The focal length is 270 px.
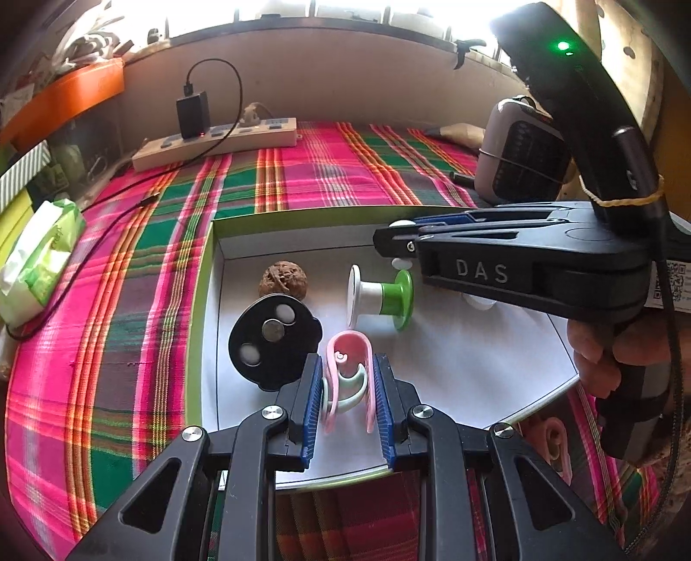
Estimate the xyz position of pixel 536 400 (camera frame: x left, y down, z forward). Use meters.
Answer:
(-0.120, 0.067, 0.124)

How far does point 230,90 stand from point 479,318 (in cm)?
51.5

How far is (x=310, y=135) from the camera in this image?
355mm

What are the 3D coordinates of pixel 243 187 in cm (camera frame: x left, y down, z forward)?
(10.0, -10.6, 23.7)

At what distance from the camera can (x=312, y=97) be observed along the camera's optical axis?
39.0 cm

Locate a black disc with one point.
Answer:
[274,335]

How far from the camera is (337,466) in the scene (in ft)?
0.329

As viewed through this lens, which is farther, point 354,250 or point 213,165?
point 213,165

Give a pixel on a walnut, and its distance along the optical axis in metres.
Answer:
(283, 281), 0.136 metres

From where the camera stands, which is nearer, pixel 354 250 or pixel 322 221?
pixel 322 221

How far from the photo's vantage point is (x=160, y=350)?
0.126 meters

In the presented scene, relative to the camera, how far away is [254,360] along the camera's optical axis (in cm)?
11.0

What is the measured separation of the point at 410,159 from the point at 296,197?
0.192 meters

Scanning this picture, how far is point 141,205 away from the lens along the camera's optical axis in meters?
0.211

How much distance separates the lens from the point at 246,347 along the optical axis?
0.110 meters

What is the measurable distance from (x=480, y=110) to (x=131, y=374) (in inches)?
28.01

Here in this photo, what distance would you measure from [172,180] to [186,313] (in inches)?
8.47

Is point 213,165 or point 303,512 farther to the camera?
point 213,165

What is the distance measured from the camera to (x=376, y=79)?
0.378 meters
